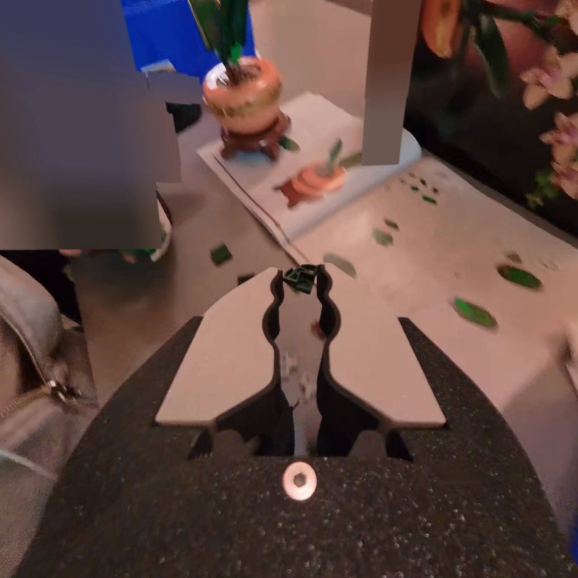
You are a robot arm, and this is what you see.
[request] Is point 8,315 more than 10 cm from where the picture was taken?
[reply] yes
